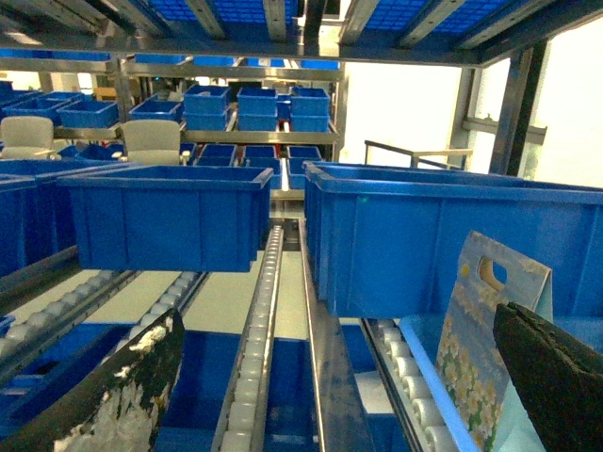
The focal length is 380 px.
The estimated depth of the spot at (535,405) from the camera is 8.8 cm.
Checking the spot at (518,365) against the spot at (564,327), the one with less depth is the spot at (518,365).
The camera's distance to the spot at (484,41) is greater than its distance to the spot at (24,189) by 28.5 cm.
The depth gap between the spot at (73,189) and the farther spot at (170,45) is 24.2 cm.
